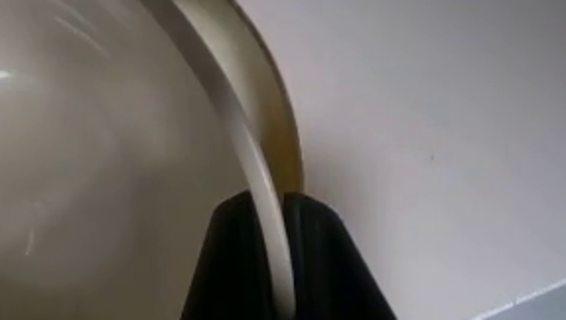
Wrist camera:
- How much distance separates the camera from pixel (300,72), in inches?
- around 7.4 inches
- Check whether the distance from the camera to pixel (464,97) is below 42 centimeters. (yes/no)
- yes
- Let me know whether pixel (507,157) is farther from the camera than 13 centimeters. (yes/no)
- yes
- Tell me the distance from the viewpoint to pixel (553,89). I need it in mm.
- around 180 millimeters
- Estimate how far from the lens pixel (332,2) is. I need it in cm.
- around 19.2 centimeters
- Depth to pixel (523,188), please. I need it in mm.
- around 177 millimeters
